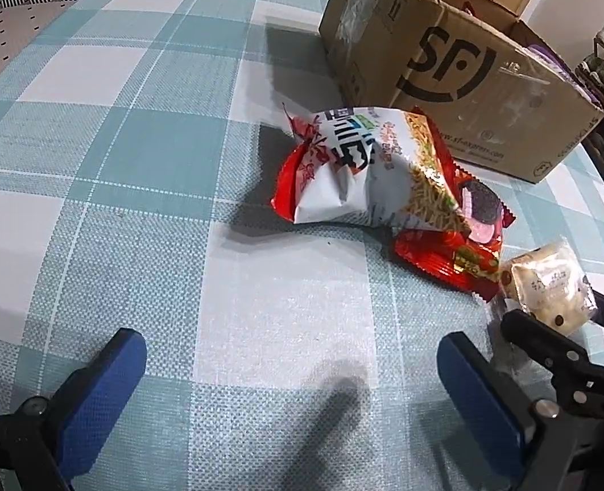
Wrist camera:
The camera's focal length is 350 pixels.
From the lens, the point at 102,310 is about 0.125 meters away.
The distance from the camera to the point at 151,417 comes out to 0.111 meters.
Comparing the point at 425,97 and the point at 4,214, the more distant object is the point at 425,97.
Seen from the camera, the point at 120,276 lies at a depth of 0.135 meters.
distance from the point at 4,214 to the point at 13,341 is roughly 0.067 meters
